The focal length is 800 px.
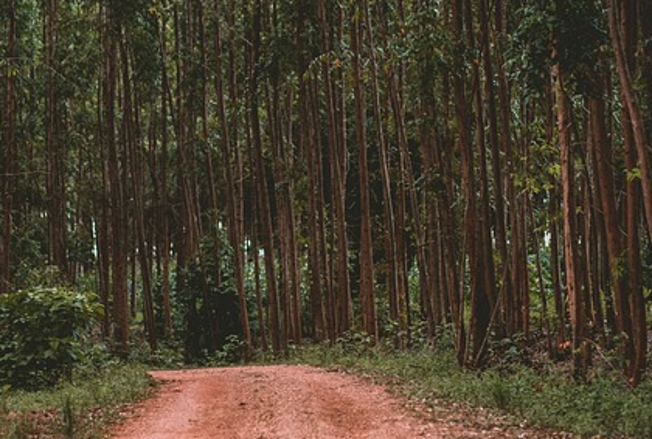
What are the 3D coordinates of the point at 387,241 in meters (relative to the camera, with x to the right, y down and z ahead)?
(1.38, 0.50, 18.23)

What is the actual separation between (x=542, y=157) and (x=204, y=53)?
11380 millimetres

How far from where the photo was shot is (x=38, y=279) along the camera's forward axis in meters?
19.7

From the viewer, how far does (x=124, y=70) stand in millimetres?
22090

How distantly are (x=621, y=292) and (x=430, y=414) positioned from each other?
3.62 metres

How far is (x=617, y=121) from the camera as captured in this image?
1736cm

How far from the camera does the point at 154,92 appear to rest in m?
26.3

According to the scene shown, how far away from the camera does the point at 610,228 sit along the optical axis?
35.6 feet

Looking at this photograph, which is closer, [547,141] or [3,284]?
[547,141]

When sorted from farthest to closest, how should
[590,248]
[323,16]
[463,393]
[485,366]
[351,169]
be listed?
1. [351,169]
2. [323,16]
3. [590,248]
4. [485,366]
5. [463,393]

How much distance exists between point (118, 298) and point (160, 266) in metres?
12.4

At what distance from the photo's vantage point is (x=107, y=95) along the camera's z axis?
2306cm

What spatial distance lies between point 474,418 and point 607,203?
3.45m

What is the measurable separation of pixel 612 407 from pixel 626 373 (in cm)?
233

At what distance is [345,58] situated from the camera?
18.4 m

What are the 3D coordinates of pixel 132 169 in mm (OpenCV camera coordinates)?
(-6077, -1564, 24790)

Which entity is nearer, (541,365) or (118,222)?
(541,365)

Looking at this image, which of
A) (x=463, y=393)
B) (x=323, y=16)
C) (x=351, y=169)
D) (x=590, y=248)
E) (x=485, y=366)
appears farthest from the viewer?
(x=351, y=169)

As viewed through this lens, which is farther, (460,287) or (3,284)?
(3,284)

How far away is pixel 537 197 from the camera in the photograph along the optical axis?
27.2 m

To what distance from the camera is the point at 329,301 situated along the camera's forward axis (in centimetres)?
2143

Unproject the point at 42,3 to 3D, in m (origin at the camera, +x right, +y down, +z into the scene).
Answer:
(-8.80, -6.71, 24.41)

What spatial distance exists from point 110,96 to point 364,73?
26.3 ft
